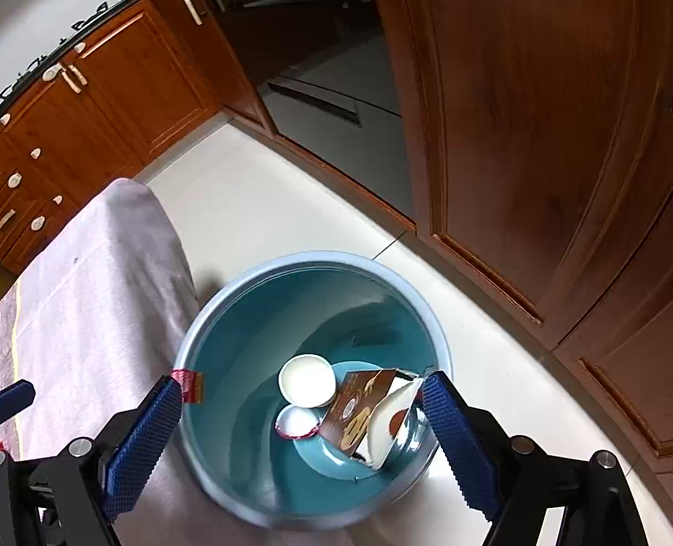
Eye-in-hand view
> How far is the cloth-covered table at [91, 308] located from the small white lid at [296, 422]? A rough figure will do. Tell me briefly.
Looks like 31 cm.
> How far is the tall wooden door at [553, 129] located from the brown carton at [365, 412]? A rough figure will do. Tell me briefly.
Looks like 35 cm.
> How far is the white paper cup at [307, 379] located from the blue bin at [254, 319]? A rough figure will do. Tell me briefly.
Looks like 13 cm.
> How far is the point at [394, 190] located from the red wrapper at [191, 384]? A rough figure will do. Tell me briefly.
Looks like 54 cm.
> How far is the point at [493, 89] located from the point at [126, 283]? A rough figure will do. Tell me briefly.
Looks like 44 cm.
